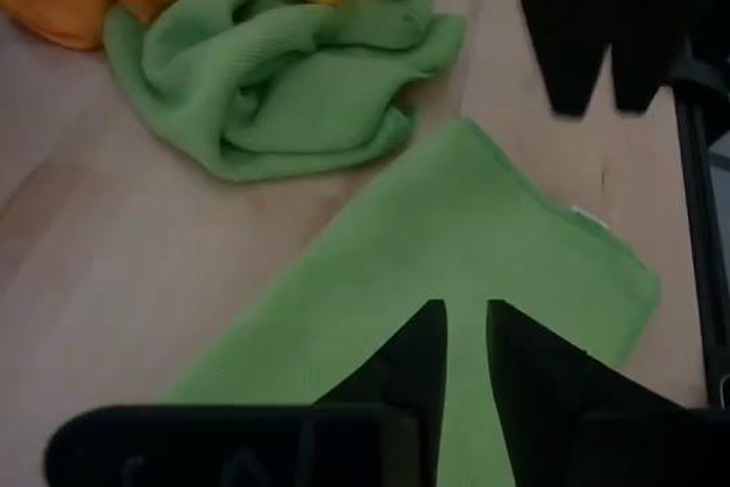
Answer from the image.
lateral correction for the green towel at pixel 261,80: left
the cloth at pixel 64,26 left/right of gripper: left
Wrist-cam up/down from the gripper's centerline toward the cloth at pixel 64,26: up
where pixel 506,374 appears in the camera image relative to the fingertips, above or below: below
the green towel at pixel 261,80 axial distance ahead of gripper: 14 cm
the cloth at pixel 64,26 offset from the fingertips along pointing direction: 15 cm
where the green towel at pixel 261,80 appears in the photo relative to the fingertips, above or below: above
